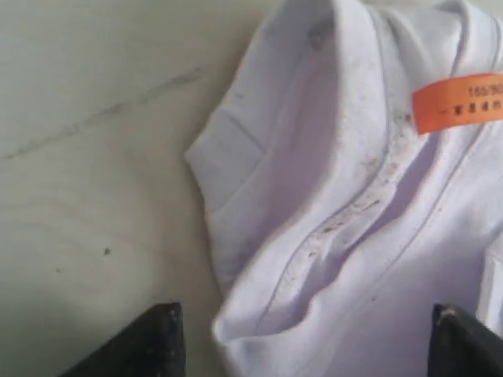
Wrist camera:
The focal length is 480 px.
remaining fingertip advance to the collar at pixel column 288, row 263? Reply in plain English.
The approach-axis offset between the TCP and the collar at pixel column 288, row 263 is 0.9 in.
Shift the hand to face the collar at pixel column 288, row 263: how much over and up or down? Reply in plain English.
Depth aside, aligning with the collar at pixel column 288, row 263 needs a move of 0.3 in to the left and 0.4 in up.
